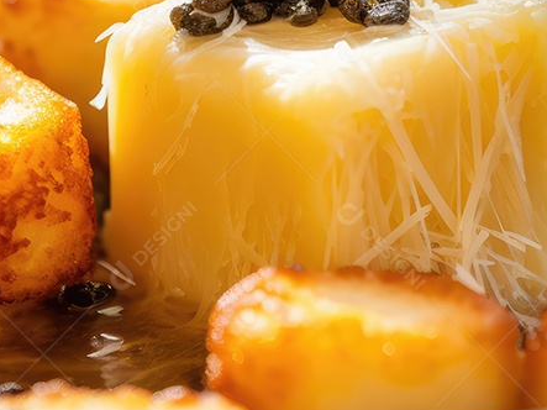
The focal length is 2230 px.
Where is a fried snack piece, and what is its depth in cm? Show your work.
Location: (362, 347)
Opposite edges: (206, 342), (519, 356)
Apparent size = √((519 − 206)² + (356 − 342)²) = 313 px
True size ≈ 3.6 cm
Depth = focal length × true size / apparent size = 2230 × 3.6 / 313 = 25.6 cm
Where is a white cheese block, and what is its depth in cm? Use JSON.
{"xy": [352, 140], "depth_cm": 28.9}
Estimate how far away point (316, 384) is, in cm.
25.4
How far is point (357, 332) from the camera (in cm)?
25.6
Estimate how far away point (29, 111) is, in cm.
30.1
